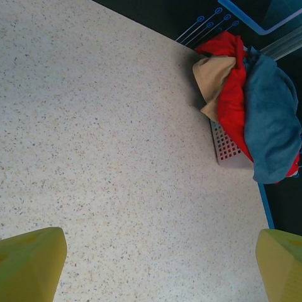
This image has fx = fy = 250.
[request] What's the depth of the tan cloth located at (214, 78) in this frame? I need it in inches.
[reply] About 21.1 inches.
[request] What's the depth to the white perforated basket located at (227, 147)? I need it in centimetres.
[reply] Depth: 55.9 centimetres.
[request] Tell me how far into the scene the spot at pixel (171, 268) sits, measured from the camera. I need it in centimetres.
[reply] Its depth is about 41.3 centimetres.
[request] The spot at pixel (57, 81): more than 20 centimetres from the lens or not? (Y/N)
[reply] Y
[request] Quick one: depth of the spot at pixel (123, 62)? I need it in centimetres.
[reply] About 48.1 centimetres.
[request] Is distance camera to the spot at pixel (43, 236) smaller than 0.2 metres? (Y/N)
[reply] Y
